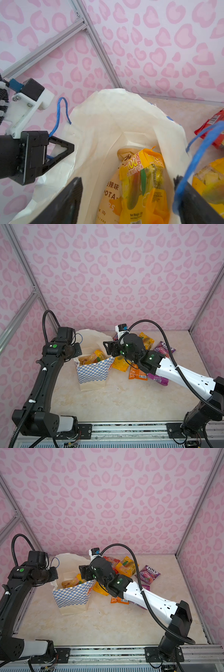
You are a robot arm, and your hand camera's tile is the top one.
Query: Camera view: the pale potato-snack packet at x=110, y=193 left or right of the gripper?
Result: left
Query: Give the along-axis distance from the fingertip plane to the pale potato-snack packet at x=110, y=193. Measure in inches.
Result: roughly 6.1 inches
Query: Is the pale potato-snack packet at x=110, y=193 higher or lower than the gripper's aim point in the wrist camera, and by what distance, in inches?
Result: down 10.2 inches
